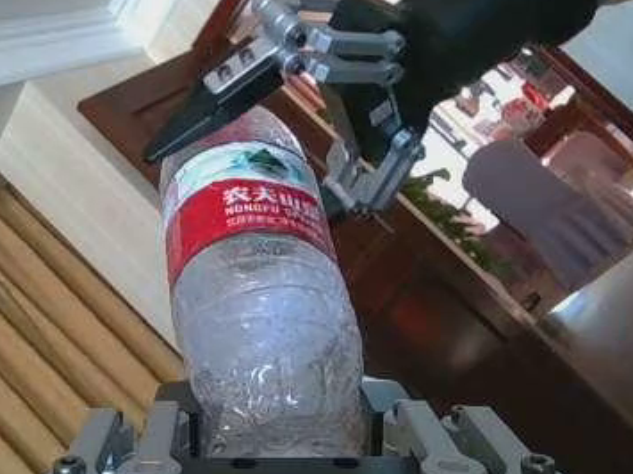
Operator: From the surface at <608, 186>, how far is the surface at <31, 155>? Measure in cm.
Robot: About 205.0 centimeters.
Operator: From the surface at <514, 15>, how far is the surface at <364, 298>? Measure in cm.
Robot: About 215.5 centimeters.
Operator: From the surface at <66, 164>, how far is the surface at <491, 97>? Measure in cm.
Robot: About 152.1 centimeters.
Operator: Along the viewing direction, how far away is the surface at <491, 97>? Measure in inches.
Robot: Looks like 99.2 inches.
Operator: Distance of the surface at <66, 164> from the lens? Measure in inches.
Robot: It's roughly 96.4 inches from the lens.
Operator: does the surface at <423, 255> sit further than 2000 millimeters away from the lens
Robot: yep
